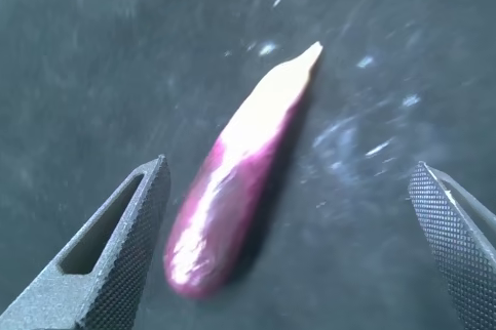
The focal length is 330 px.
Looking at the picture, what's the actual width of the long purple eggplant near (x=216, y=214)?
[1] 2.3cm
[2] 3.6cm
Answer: [2] 3.6cm
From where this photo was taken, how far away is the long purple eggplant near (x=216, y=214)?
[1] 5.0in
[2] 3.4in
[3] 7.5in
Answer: [3] 7.5in
